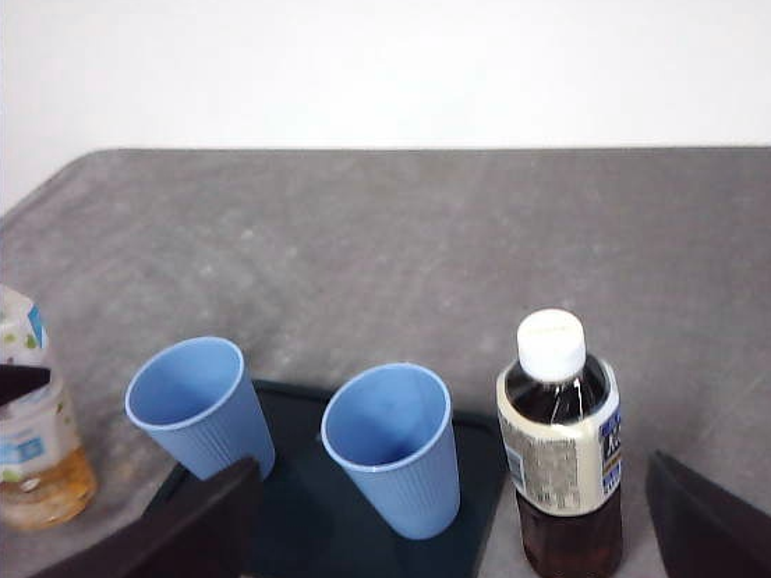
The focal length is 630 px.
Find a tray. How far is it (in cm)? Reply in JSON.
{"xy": [322, 542], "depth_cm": 45.3}
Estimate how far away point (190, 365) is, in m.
0.477
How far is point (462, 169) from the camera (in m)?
0.779
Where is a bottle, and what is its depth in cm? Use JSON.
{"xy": [558, 394], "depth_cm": 29.2}
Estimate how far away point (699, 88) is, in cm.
68.7
